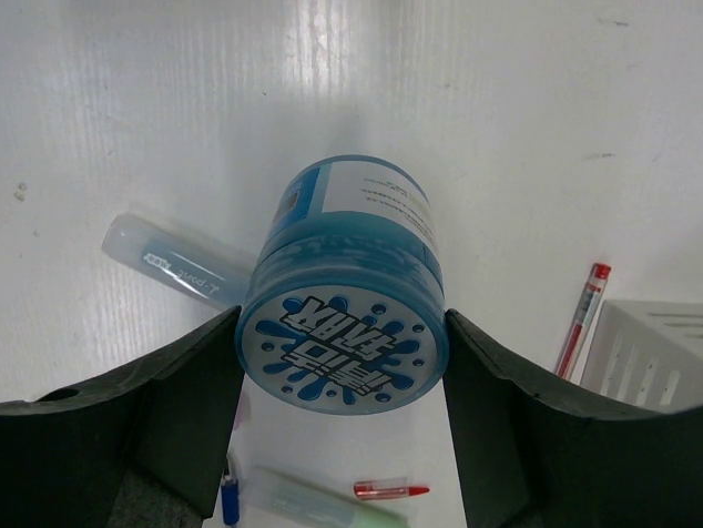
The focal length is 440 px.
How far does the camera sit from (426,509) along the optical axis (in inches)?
11.83

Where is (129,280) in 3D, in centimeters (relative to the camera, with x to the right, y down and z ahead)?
(-11.6, 0.8, 22.8)

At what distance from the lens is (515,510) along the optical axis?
74 mm

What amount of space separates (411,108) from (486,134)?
41 millimetres

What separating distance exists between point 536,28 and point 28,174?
254 mm

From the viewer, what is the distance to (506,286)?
251 mm

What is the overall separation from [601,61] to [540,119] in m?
0.040

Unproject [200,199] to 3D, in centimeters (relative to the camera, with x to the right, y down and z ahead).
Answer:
(-7.6, -3.2, 21.8)

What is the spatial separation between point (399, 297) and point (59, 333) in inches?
8.27

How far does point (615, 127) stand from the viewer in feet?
0.743

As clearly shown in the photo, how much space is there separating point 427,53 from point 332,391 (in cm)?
16.2

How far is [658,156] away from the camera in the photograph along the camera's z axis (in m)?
0.234

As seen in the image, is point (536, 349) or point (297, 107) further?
point (536, 349)

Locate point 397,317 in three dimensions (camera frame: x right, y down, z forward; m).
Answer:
(0.012, 0.014, 0.116)

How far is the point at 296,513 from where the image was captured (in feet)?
0.896

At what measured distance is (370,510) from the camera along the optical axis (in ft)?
0.946

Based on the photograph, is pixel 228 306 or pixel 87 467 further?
pixel 228 306

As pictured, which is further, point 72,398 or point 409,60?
point 409,60

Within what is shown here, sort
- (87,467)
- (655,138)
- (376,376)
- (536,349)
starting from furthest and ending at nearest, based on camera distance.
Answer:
(536,349), (655,138), (376,376), (87,467)

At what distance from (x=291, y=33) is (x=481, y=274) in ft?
0.521

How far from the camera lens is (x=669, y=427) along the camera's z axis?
40 millimetres

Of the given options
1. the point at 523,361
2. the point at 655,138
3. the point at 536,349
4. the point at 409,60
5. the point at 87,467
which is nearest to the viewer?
the point at 87,467

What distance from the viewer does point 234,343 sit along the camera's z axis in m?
0.128
